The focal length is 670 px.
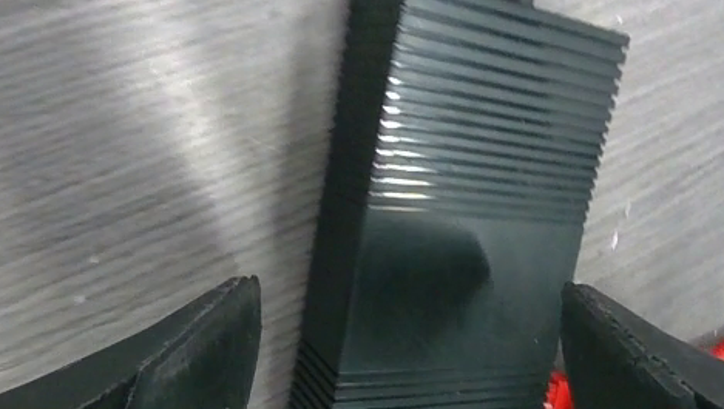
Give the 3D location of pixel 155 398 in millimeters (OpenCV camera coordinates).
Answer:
(-28, 27, 94)

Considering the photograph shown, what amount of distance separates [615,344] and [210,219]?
0.311ft

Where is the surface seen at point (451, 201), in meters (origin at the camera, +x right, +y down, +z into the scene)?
(0.021, -0.001, 0.153)

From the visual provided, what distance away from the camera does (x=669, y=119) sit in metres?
0.211

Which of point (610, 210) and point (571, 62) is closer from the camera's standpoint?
point (571, 62)

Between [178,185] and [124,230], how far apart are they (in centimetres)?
1.5

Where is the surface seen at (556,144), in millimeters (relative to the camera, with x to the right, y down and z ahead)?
(48, -15, 161)

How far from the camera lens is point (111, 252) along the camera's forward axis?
151mm

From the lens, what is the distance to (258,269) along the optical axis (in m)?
0.165

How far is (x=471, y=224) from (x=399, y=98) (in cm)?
3.6

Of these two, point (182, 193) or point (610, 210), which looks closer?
point (182, 193)

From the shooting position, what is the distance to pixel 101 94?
0.470 feet

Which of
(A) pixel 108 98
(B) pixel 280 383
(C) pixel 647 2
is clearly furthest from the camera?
(C) pixel 647 2

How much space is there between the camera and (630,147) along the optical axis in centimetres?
20.7

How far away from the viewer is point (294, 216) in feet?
0.545

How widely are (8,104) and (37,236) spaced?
0.028m

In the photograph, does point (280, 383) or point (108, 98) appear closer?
point (108, 98)

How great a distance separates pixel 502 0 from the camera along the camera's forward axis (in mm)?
146

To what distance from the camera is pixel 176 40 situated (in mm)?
147

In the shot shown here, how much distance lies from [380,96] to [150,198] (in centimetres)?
5.6

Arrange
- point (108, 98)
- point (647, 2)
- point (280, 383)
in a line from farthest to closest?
1. point (647, 2)
2. point (280, 383)
3. point (108, 98)

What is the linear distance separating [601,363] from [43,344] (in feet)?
0.380

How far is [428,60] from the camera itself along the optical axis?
0.143 m
